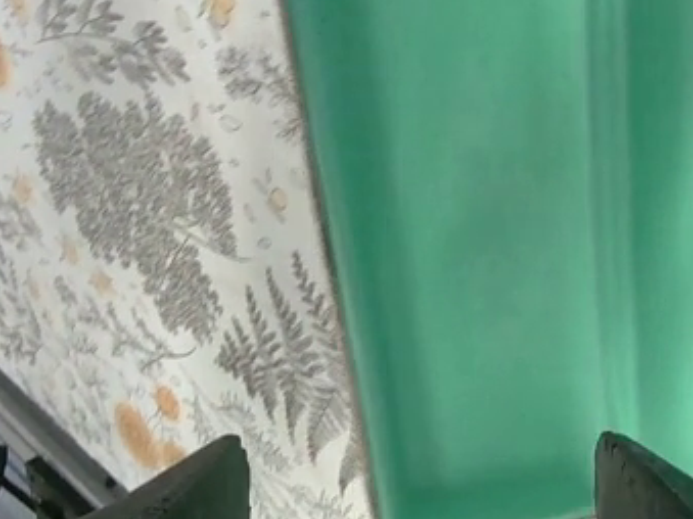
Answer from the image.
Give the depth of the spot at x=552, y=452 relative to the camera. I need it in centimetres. 20.1
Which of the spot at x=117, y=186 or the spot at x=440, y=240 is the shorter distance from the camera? spot at x=440, y=240
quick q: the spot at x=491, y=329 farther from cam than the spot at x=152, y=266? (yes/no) no
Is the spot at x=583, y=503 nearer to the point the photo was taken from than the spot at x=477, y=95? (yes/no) no
